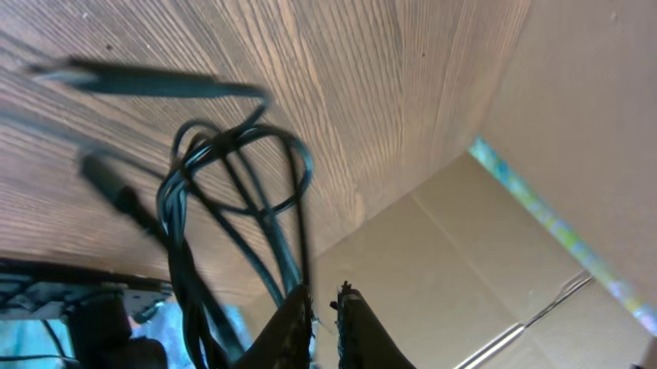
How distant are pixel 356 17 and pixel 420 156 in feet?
1.575

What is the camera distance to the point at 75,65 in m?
0.232

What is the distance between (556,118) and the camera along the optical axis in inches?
24.43

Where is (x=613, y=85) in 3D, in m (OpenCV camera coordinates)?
(0.421, -0.148, 0.489)

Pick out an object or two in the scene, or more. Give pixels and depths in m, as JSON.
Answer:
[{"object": "cardboard wall", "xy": [493, 236], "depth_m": 0.869}]

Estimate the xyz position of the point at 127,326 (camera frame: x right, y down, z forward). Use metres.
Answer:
(-0.257, 0.180, 0.421)

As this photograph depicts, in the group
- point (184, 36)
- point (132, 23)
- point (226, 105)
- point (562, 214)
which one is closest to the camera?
point (132, 23)

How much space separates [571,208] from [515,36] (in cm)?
42.5

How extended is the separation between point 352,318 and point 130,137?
0.999 ft

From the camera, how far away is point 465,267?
33.67 inches

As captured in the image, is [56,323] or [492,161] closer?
[56,323]

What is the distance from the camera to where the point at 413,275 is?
0.875 metres

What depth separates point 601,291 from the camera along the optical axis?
78.1 cm

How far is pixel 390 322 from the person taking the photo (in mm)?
847

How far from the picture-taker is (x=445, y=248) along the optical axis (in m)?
0.881

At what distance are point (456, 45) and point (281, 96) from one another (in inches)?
11.20

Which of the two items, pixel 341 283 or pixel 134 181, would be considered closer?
pixel 134 181

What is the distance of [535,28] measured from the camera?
0.540 meters
